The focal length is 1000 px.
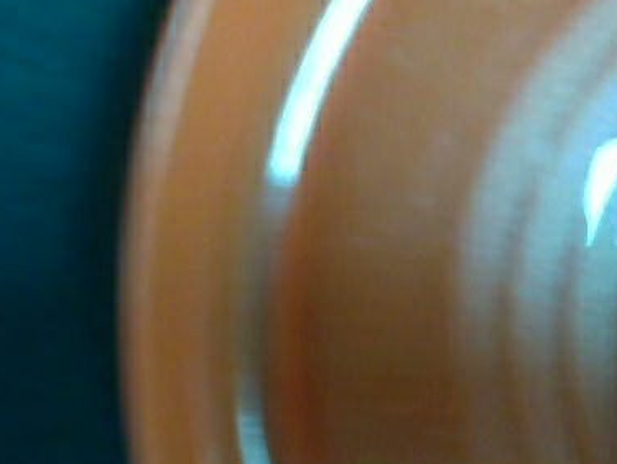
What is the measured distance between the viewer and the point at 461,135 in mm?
124

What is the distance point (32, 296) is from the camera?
120mm

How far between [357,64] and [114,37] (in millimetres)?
30

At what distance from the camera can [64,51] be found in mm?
122

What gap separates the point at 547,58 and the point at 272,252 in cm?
4.0

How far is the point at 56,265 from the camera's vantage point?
0.121 meters

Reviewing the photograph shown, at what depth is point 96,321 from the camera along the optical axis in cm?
12.1

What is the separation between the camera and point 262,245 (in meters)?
0.121

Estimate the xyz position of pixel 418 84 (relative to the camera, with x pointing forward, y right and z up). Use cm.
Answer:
(12.3, 1.3, 1.8)

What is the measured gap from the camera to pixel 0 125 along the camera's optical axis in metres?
0.121

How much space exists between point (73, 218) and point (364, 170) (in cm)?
3.6

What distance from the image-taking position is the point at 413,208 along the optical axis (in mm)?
123

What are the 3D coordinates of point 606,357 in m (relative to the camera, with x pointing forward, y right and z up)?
(0.124, 0.036, -0.015)

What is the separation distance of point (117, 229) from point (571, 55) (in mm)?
58

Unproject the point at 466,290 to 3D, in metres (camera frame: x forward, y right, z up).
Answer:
(0.123, 0.019, -0.007)

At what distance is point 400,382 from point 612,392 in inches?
1.00

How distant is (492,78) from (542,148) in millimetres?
10

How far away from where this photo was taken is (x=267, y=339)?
0.397ft
